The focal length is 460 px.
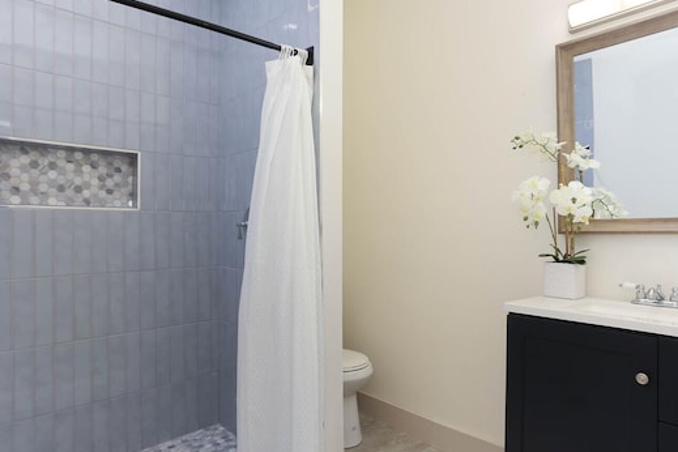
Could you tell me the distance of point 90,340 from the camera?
227 cm

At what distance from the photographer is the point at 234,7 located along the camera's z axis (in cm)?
259

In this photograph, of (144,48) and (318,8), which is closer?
(318,8)

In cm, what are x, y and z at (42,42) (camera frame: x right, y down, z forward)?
(-137, -85, 211)

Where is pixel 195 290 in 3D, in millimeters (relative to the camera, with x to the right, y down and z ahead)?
(-816, 367, 2632)

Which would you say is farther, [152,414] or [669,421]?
[152,414]

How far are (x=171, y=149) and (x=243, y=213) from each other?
21.3 inches

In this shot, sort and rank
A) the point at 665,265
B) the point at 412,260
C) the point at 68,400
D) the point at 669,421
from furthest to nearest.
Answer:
the point at 412,260 → the point at 68,400 → the point at 665,265 → the point at 669,421

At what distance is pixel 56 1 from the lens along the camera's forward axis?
2.15m

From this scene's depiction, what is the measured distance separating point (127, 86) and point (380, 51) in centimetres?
147

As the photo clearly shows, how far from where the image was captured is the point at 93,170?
232 centimetres

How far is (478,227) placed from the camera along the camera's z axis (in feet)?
7.55

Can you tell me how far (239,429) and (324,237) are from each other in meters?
0.86

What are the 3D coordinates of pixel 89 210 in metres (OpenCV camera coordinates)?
(-1.23, -0.07, 2.27)

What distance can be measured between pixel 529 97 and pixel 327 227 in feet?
3.62

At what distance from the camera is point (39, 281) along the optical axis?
2.12m

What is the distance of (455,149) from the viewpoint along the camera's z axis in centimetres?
241

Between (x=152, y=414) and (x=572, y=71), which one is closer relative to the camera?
(x=572, y=71)

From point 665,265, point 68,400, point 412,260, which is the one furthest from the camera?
point 412,260

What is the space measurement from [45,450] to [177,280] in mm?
954

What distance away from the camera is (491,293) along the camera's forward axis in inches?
88.7

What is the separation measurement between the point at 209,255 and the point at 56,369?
35.9 inches

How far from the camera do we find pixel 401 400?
2696mm
